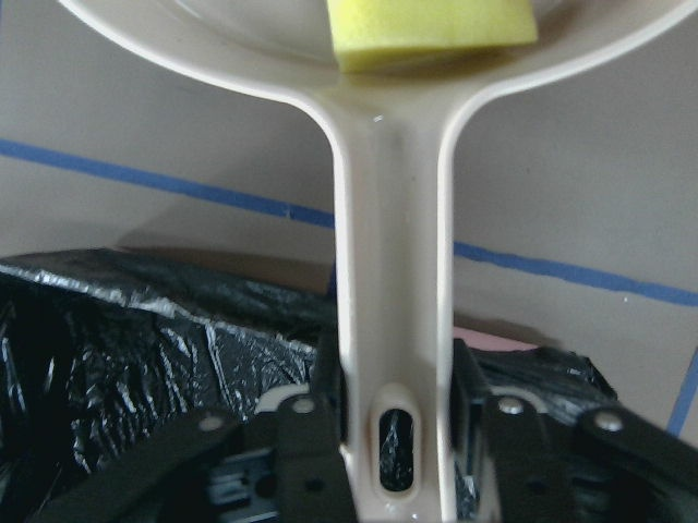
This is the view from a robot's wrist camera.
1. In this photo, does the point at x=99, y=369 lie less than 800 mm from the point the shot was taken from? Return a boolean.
True
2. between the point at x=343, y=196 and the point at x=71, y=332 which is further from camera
The point at x=71, y=332.
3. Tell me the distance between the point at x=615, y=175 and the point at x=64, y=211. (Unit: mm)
336 mm.
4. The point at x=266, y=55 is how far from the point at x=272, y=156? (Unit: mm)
131 mm.
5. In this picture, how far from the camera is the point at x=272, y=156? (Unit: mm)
306 mm.
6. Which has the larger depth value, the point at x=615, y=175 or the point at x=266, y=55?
The point at x=615, y=175.
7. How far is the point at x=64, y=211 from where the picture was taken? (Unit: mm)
308 mm.
